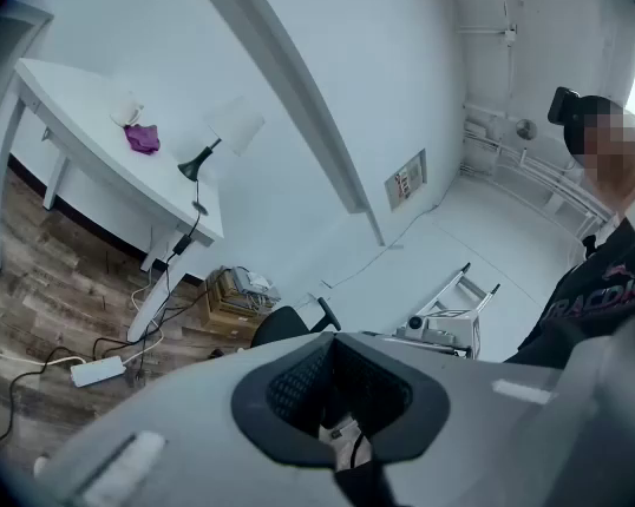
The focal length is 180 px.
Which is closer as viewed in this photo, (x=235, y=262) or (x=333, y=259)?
(x=235, y=262)

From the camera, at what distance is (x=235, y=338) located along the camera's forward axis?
3.944 ft

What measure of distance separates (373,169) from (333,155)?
0.310 metres

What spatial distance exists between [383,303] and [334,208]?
1.084 meters

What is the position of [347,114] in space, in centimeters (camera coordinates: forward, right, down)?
(83.1, 15.9, -77.6)

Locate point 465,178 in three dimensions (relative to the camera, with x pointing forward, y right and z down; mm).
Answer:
(1832, 1977, -1000)

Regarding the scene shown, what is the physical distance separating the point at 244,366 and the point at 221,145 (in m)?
1.029

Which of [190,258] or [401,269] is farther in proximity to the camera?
[401,269]

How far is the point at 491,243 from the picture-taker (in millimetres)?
1451

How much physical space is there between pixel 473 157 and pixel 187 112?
2696 millimetres

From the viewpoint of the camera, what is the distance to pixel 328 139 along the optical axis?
999mm

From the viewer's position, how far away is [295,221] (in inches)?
51.26

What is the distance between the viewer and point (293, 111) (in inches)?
32.03

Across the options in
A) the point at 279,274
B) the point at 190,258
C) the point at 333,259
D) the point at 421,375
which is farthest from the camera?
the point at 333,259

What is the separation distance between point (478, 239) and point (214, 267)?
254.5cm

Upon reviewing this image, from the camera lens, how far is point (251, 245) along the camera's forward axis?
124.7cm

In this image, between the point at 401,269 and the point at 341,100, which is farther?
the point at 401,269

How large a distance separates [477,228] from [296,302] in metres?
2.193

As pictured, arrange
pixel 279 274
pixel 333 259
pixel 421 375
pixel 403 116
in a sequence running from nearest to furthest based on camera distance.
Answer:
pixel 421 375
pixel 403 116
pixel 279 274
pixel 333 259

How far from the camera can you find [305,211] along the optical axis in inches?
50.80

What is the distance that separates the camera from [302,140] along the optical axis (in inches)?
37.38

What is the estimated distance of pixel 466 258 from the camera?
60.40 inches

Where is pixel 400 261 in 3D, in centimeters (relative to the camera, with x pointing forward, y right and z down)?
(183.1, 90.6, 8.9)
